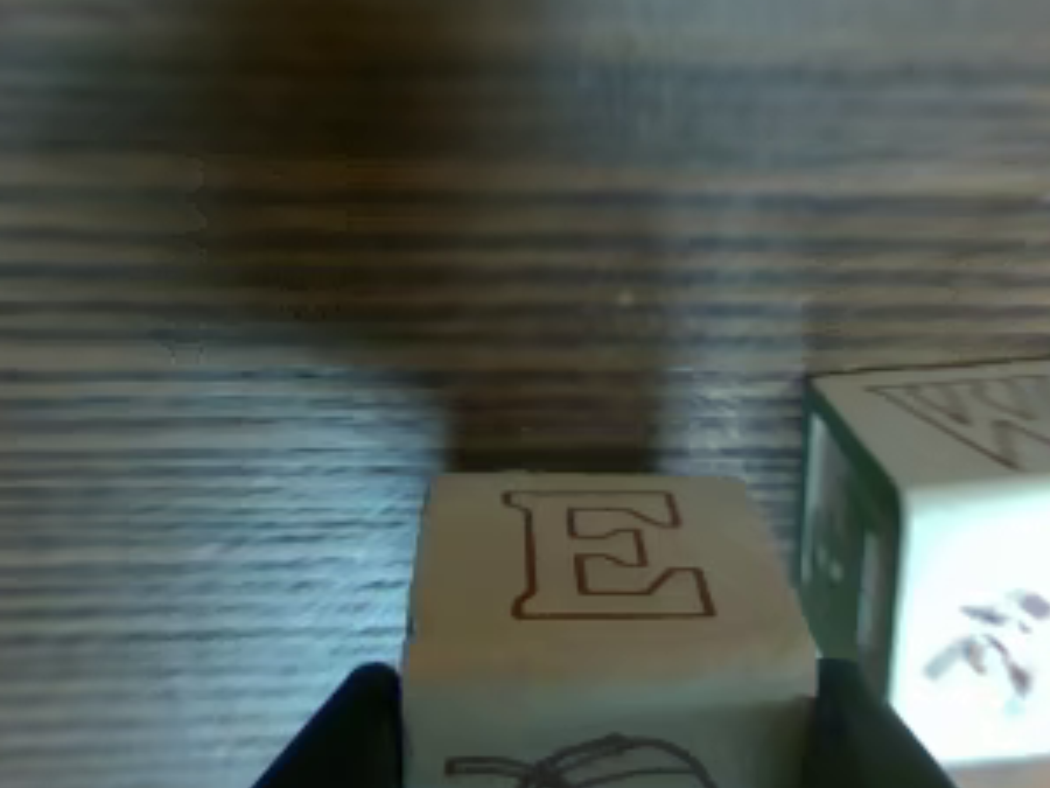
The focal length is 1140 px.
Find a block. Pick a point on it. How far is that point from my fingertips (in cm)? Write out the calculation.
Where the fingertips would meet: pixel (571, 728), depth ≈ 9.5 cm
Block: pixel (614, 656), depth ≈ 8.4 cm
Ahead = object depth - fingertip depth = 8.4 - 9.5 = -1.1 cm
Right of the fingertips ≈ 0.3 cm
Down from the fingertips ≈ -0.9 cm
Straight-line distance = √(ahead² + right² + down²) = √((-1.1)² + 0.3² + (-0.9)²) = 1.5 cm
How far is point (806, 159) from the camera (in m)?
0.116
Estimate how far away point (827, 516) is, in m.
0.119
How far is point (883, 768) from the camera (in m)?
0.074
